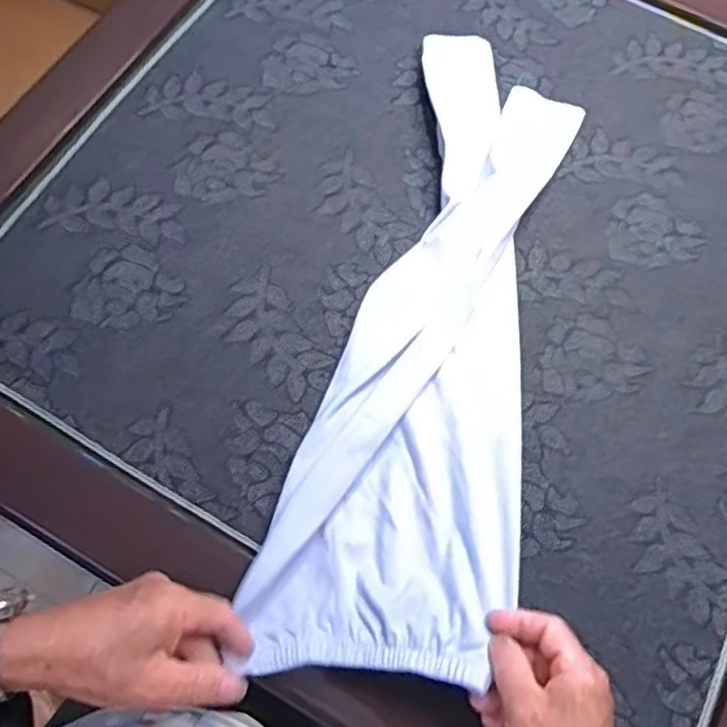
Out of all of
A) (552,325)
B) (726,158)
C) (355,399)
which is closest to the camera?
(355,399)

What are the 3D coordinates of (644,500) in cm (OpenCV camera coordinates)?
(25.6, 12.4, 61.2)

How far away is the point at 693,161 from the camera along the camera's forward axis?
0.75 meters

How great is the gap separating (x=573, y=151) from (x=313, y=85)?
0.995 ft

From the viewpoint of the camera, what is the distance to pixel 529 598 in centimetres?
58.3

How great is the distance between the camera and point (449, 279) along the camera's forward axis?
633 millimetres

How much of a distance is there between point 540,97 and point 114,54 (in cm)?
48.0

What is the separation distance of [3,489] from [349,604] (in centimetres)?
46.3

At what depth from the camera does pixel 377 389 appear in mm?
595

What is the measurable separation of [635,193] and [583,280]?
12.8cm

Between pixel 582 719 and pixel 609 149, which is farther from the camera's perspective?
pixel 609 149

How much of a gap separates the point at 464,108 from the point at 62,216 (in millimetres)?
440

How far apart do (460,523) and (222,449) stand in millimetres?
222

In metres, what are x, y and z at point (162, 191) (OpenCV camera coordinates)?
(-0.211, -0.181, 0.705)

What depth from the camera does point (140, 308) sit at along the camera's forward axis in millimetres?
659

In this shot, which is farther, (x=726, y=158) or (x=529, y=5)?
(x=529, y=5)

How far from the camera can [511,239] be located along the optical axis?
67.7 cm

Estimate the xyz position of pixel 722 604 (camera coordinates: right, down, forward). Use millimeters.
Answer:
(311, 209, 583)

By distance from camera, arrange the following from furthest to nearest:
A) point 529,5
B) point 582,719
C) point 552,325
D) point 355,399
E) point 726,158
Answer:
1. point 529,5
2. point 726,158
3. point 552,325
4. point 355,399
5. point 582,719

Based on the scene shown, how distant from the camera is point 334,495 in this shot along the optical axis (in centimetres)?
56.5

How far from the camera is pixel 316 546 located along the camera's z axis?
1.889 feet

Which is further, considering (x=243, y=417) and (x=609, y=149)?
(x=609, y=149)

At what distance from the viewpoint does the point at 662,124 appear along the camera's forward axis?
773 mm
